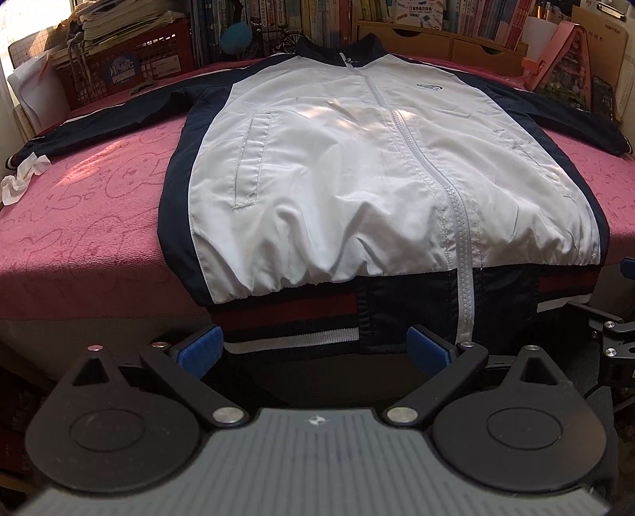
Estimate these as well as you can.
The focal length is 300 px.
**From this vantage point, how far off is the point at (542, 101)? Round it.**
It's 41 centimeters away.

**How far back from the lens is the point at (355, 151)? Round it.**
About 24 centimeters from the camera.

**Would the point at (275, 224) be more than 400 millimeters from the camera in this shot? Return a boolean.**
False

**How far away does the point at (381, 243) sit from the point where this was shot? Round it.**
I'd say 17 centimeters.

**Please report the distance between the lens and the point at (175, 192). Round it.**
It's roughly 20 centimeters from the lens.

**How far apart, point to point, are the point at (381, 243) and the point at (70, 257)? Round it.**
Somewhere around 24 centimeters.

